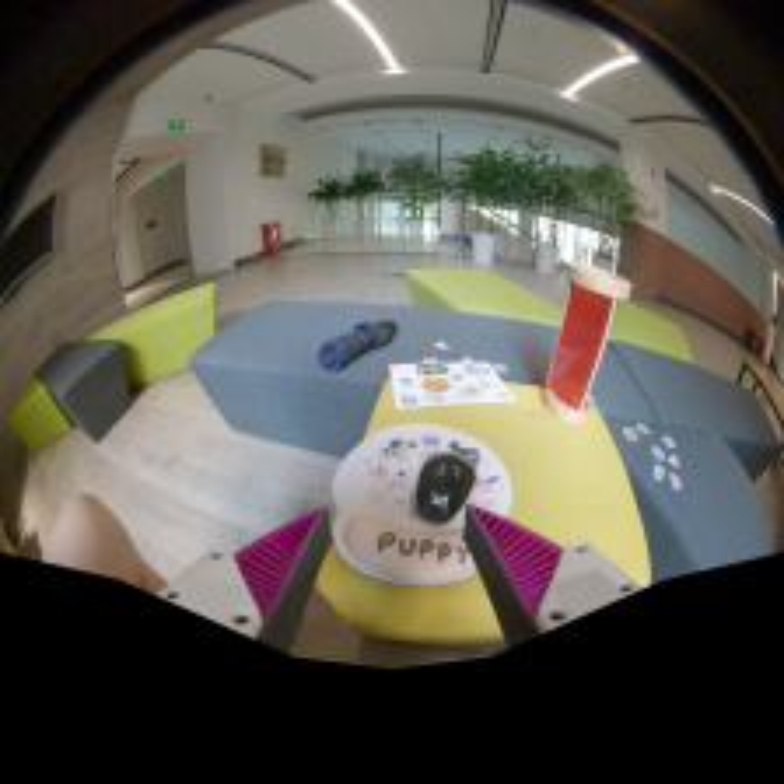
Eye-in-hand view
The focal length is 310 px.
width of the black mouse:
5.9 cm
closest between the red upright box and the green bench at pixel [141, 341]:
the red upright box
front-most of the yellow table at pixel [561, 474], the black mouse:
the black mouse
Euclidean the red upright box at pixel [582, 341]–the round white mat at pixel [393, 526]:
38.2 cm
